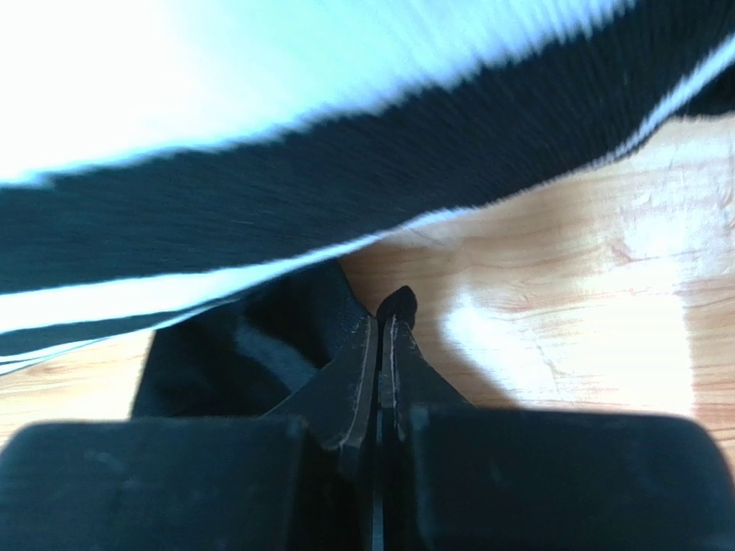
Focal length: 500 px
sensor-to-spot at [144, 192] distance:
6.4 centimetres
camera depth of the spot at [558, 63]:
6.3 centimetres
the spot at [115, 354]–the spot at [61, 336] distance:
17.0 centimetres
the spot at [442, 273] z distance from camera:
18.4 centimetres
closer to camera (the spot at [289, 210] vs the spot at [115, 354]):
the spot at [289, 210]
distance camera to the spot at [61, 336]:
11.8 centimetres
distance between the spot at [558, 63] and the spot at [716, 389]:
14.1 centimetres
depth reading for the spot at [716, 389]:
15.4 centimetres
